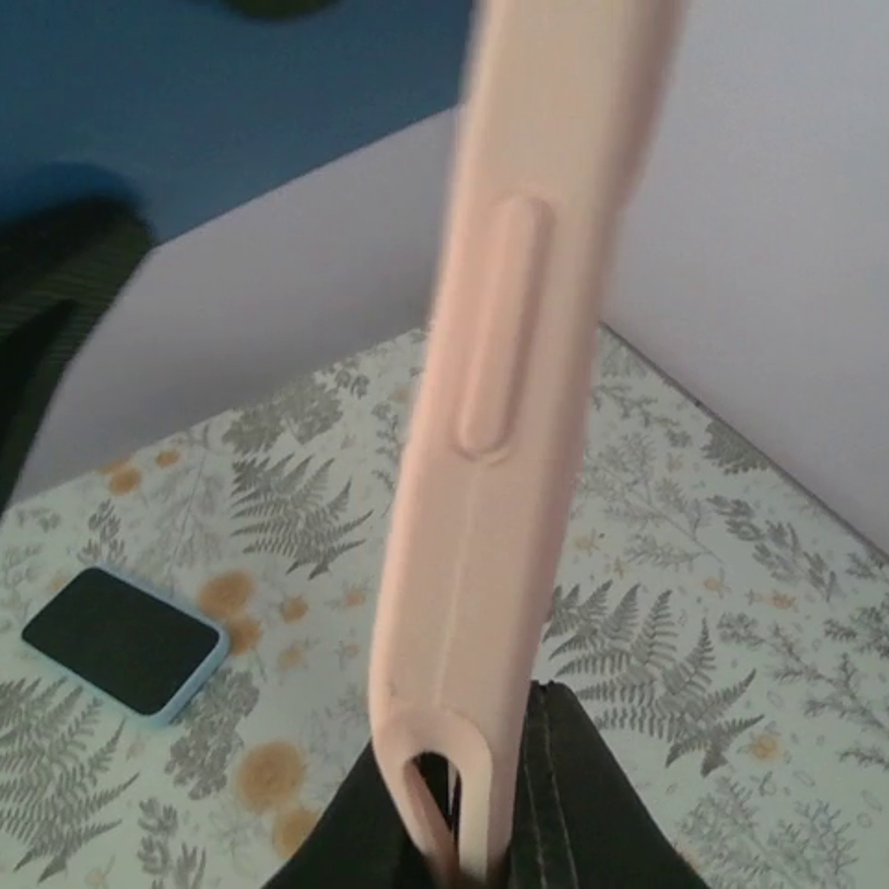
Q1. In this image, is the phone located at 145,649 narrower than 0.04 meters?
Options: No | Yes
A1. No

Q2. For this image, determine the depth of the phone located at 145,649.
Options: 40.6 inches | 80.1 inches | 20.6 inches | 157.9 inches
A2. 20.6 inches

